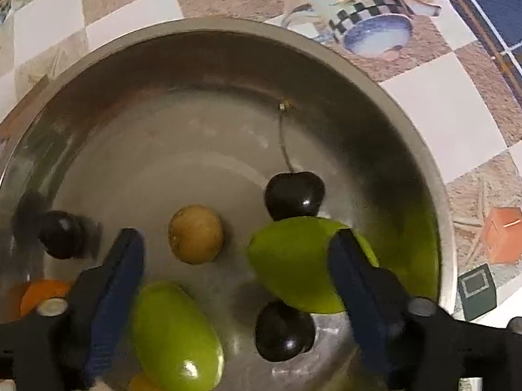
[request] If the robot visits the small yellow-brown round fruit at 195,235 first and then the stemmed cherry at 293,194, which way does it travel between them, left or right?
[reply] right
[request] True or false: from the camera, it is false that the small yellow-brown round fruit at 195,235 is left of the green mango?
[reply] false
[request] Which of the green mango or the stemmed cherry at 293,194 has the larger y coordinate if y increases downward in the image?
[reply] the green mango
